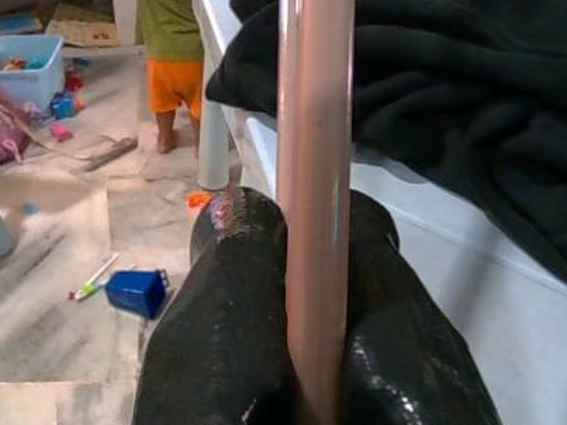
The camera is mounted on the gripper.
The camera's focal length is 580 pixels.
Question: How far is the spot at pixel (11, 284) away from the pink bar @ (315, 200)? A rough figure will do. Reply in plain English.
Answer: Going straight from the spot at pixel (11, 284) to the pink bar @ (315, 200) covers 119 cm.

Question: Taking the spot at pixel (543, 414) as the reference, how far behind it is the spot at pixel (21, 244) in depth? A rough figure will do. Reply in plain English.
Answer: From the camera, the spot at pixel (21, 244) is more distant than the spot at pixel (543, 414) by 105 cm.

Question: Please tell me the depth of the pink bar @ (315, 200) as seen from the camera. A rough figure will do. Reply in plain English.
Answer: The pink bar @ (315, 200) is at a depth of 6 cm.

Question: What's the depth to the spot at pixel (457, 131)? A rough figure will do. Reply in plain English.
Answer: The distance between the camera and the spot at pixel (457, 131) comes out to 25 cm.

Question: Estimate the distance from the camera to the spot at pixel (303, 320). A rough figure will do. Reply in plain English.
Answer: Along the camera's viewing axis, the spot at pixel (303, 320) is 6 cm out.

Question: So how far away from us is the spot at pixel (245, 116) in this picture? A rough figure will do. Reply in plain English.
Answer: Judging by eye, the spot at pixel (245, 116) is 30 cm from the camera.

Question: Do you think the spot at pixel (11, 284) or the spot at pixel (338, 4) is closer to the camera? Reply in plain English.
Answer: Weighing the spot at pixel (11, 284) against the spot at pixel (338, 4) for camera distance, the nearer is the spot at pixel (338, 4).

Question: Length of the straight line joining the spot at pixel (338, 4) and the spot at pixel (21, 244)? A rough figure will do. Reply in plain English.
Answer: The direct distance between the spot at pixel (338, 4) and the spot at pixel (21, 244) works out to 127 cm.

